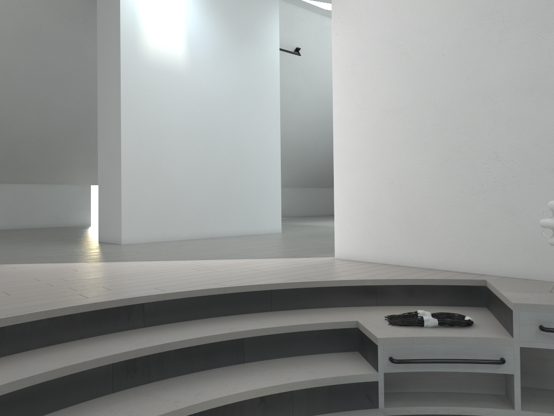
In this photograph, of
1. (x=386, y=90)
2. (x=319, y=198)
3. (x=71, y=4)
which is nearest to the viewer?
(x=386, y=90)

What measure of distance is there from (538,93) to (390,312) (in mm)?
1636

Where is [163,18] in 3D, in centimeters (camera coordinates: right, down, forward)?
(-149, -229, 626)

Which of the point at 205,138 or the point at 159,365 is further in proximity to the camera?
the point at 205,138

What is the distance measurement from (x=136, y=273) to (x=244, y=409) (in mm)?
1610

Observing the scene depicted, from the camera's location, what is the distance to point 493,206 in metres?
3.19

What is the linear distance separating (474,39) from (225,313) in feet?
8.08

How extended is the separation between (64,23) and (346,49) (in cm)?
516

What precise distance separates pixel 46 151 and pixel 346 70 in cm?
725

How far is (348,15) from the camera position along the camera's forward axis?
4.09 metres

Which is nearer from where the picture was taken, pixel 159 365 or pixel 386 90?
pixel 159 365

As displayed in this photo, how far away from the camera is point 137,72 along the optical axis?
19.7ft

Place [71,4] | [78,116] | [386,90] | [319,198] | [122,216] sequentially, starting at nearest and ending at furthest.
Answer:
[386,90], [122,216], [71,4], [78,116], [319,198]

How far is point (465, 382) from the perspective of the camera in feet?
8.38

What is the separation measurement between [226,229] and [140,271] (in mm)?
3338

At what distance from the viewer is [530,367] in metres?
2.61

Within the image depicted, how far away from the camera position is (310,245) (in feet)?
17.7

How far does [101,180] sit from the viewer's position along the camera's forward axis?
6251mm

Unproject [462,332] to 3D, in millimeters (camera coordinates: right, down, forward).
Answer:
(953, 711, 2460)

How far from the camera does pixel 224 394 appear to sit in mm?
2139

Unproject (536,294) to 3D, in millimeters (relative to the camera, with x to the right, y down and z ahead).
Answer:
(1371, 534, 2529)

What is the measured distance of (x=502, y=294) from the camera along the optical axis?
8.39 feet
